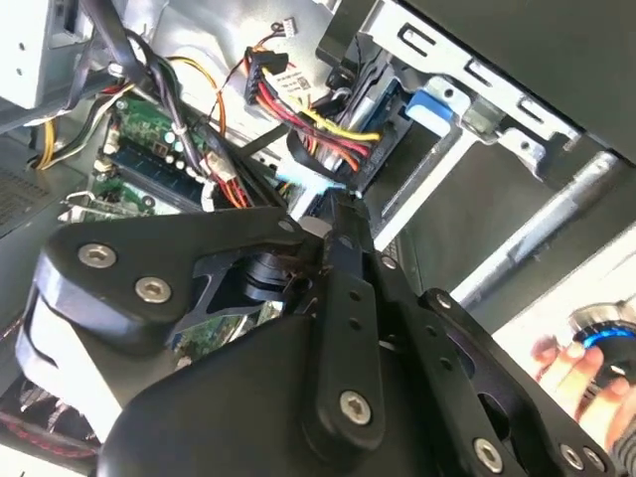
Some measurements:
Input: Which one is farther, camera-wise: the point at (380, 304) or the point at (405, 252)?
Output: The point at (405, 252).
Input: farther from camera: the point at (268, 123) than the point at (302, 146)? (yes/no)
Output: Yes.
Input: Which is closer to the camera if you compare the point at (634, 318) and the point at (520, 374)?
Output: The point at (520, 374).
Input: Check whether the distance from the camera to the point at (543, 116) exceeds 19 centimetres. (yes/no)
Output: No.
